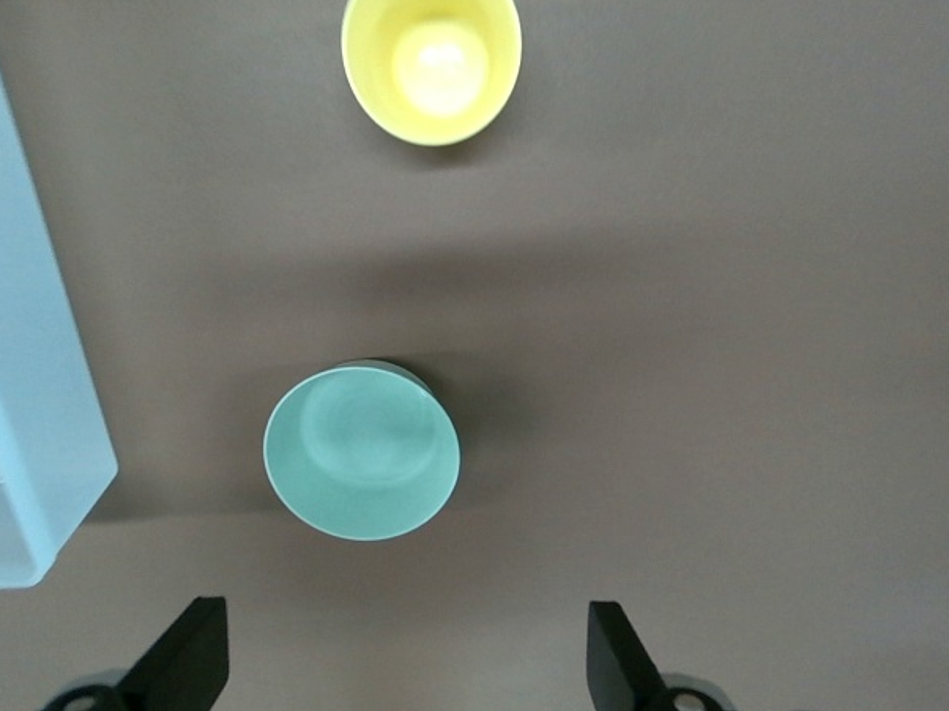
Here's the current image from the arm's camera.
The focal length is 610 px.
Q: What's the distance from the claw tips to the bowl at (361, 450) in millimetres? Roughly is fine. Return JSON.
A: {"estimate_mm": 267}
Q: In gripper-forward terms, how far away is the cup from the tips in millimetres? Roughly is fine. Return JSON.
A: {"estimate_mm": 186}
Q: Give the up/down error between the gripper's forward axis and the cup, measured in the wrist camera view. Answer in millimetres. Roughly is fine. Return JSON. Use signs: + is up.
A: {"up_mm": 217}
